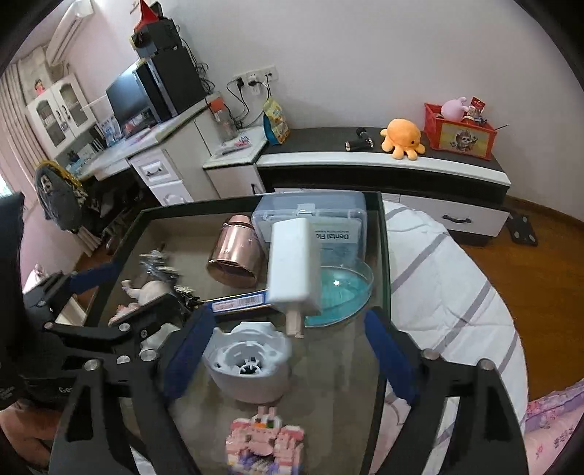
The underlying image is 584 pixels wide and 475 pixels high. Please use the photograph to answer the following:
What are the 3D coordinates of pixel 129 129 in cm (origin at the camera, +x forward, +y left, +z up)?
(129.9, 129.5, 99.2)

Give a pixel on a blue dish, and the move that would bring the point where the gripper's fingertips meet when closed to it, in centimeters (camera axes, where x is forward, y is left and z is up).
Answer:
(339, 289), offset (4.7, -4.1, 0.5)

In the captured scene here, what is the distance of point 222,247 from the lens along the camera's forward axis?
187 mm

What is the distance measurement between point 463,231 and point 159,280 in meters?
1.184

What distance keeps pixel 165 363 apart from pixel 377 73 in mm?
1192

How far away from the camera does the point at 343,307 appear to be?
17.0 cm

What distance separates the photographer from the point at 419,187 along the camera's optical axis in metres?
0.793

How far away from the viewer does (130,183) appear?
1.399 meters

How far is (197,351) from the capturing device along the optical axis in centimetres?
8.8

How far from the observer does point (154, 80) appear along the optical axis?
693 mm

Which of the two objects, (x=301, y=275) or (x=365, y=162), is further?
(x=365, y=162)

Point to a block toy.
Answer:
(265,444)

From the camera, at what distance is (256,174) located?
1004 millimetres

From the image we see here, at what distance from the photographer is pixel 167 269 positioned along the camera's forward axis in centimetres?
23.2

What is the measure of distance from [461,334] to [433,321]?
0.093 ft

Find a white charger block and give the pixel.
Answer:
(294,265)

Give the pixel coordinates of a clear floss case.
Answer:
(321, 219)

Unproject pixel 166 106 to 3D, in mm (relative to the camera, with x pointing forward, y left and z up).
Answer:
(823, 597, 710)

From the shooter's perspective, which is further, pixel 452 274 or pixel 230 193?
pixel 230 193

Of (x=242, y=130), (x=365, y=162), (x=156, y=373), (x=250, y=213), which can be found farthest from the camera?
(x=242, y=130)

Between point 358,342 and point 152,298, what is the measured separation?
0.179 m
